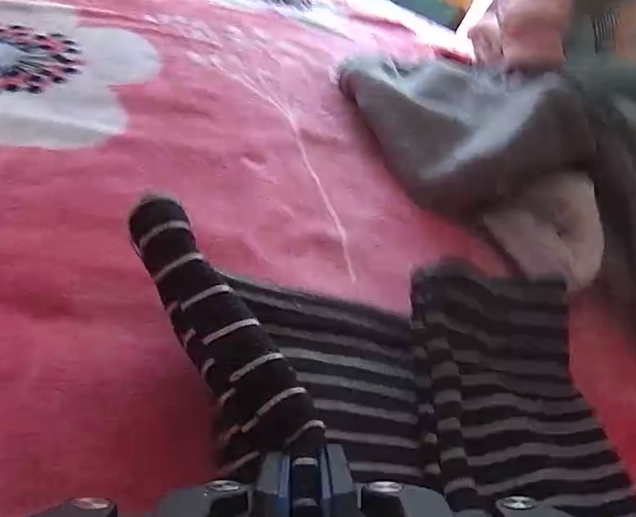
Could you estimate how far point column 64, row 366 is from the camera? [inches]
7.3 in
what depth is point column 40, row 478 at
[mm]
152 mm
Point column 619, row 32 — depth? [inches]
17.3 in
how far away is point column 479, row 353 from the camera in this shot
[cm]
24.1 cm
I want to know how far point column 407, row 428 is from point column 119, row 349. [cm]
10.6 cm
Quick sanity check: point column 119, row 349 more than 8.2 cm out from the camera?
yes
